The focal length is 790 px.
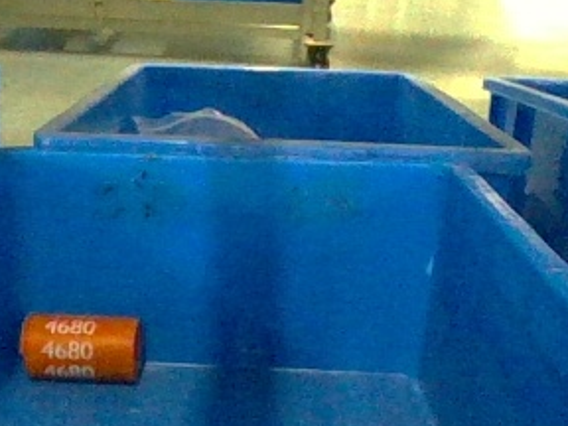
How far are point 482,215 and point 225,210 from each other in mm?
174

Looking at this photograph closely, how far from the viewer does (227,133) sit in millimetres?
770

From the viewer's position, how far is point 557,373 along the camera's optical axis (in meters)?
0.307

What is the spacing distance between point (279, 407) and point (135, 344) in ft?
0.341

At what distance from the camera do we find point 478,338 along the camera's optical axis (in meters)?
0.422

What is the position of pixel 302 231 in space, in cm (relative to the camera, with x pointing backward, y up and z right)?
(-53.8, -1.4, 1.1)

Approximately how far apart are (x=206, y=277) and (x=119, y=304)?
65 mm

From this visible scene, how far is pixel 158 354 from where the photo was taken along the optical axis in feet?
1.829

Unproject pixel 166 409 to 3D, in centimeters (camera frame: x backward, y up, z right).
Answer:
(-50.4, -12.8, -7.7)

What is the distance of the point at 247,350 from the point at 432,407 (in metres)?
0.134

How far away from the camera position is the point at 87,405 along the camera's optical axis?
50.2 centimetres

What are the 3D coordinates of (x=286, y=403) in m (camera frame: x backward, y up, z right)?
(-0.518, -0.127, 0.001)

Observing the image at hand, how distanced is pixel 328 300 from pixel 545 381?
0.243 meters

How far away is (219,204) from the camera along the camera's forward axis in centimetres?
53.4

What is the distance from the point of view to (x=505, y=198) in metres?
0.563

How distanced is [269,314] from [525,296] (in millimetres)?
233

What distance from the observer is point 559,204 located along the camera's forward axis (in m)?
0.781

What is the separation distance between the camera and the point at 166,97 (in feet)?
3.198
